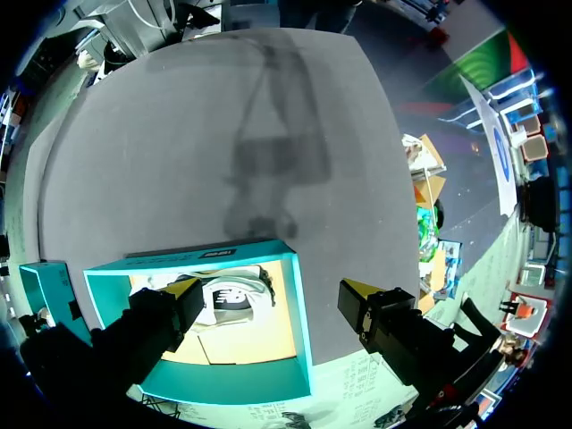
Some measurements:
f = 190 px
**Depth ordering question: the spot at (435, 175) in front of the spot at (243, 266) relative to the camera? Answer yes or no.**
no

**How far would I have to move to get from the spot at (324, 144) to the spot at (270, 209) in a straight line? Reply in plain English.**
In the real scene, the spot at (324, 144) and the spot at (270, 209) are separated by 18.3 centimeters, point to point.

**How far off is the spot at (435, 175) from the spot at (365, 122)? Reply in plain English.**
The Euclidean distance from the spot at (365, 122) to the spot at (435, 175) measures 84.1 centimeters.

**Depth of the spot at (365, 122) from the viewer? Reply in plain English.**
The spot at (365, 122) has a depth from the camera of 39.5 centimeters.

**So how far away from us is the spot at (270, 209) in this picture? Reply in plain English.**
The distance from the camera to the spot at (270, 209) is 36.4 centimeters.

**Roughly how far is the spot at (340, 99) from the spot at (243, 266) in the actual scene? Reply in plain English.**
The spot at (340, 99) and the spot at (243, 266) are 44.1 centimeters apart.

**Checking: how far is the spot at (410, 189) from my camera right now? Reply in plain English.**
Seen from the camera, the spot at (410, 189) lies at a depth of 40.9 centimeters.

